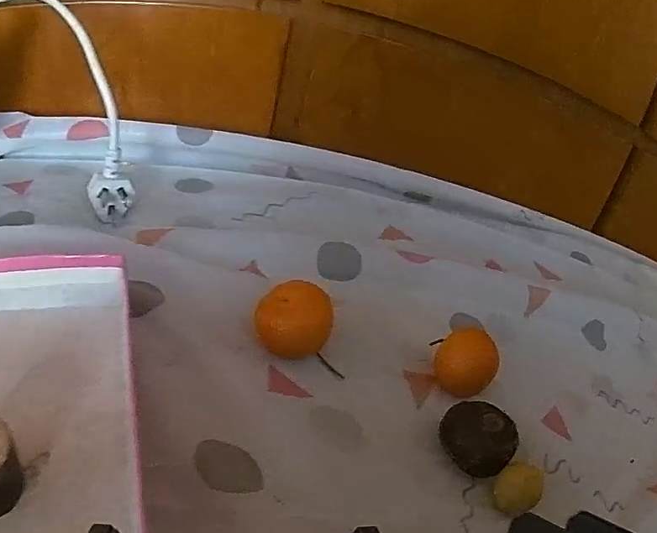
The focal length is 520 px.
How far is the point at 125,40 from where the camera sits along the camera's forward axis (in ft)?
1.30

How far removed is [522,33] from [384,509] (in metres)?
0.43

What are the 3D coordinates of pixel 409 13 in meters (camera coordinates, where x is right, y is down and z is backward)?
(0.079, -0.229, -0.419)

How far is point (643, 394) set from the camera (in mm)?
359

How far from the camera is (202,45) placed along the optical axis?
1.350 feet

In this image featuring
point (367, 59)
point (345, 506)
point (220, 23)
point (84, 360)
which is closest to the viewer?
point (345, 506)

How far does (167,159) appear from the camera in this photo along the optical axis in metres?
0.42

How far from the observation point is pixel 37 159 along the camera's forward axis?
387 millimetres

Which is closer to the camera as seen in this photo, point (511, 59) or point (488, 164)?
point (511, 59)

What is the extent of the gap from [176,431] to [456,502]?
0.13 meters

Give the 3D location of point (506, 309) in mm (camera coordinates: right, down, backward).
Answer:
(134, 26, -373)

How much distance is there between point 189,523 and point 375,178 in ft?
1.22

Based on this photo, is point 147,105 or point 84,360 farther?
point 147,105

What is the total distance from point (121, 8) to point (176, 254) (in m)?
0.25

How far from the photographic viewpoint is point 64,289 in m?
0.24

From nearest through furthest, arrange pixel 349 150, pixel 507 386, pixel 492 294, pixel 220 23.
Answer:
1. pixel 507 386
2. pixel 492 294
3. pixel 220 23
4. pixel 349 150

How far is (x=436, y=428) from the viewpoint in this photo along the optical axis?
25.5 cm

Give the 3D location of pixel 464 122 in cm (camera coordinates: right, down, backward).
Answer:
(13.4, -14.5, -48.1)

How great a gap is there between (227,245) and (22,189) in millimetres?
174

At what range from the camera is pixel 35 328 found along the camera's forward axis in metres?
0.23

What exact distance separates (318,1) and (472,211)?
0.803 ft

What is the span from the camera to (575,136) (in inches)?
19.57

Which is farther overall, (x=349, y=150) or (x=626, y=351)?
(x=349, y=150)
